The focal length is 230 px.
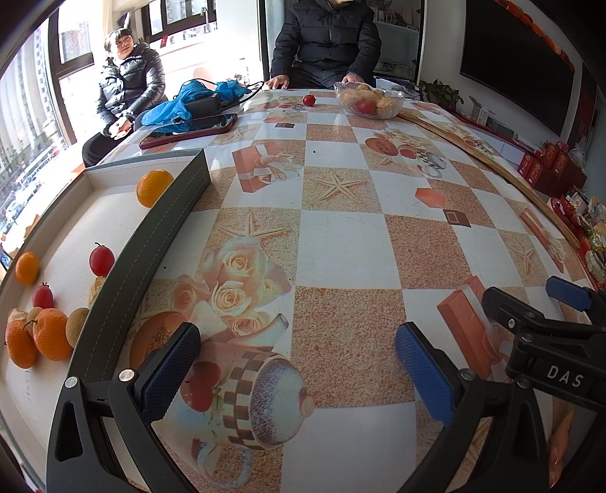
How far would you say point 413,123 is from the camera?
1.083ft

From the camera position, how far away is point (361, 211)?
0.170 metres

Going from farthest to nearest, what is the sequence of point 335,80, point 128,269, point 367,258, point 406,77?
point 406,77 → point 335,80 → point 367,258 → point 128,269

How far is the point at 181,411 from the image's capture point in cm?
8.5

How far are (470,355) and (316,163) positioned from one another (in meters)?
0.206

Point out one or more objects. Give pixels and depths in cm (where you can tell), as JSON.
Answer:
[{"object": "red case", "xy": [189, 129], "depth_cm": 29.3}, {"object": "glass bowl", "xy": [368, 99]}, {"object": "red cherry tomato", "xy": [101, 260], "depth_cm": 12.2}, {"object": "lone red tomato", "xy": [309, 99], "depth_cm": 34.7}, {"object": "blue bag", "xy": [182, 104], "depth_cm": 31.5}, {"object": "shallow dark-walled box", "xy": [167, 212], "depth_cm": 14.2}]

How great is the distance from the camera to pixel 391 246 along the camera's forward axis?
149mm

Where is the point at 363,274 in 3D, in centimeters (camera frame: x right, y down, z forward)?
(3.9, 0.9, 13.6)

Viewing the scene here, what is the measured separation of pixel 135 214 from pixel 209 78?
5.202 feet

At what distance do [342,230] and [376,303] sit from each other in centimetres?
5.8

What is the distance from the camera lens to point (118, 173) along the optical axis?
7.83 inches

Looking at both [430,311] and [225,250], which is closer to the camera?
[430,311]

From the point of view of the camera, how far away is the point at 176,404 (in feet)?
0.286

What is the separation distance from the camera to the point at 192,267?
0.140 metres

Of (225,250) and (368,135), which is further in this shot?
(368,135)

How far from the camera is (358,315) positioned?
0.120m

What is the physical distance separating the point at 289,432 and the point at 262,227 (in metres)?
0.127

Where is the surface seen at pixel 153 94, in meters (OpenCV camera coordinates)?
(-0.810, -0.919, 0.875)
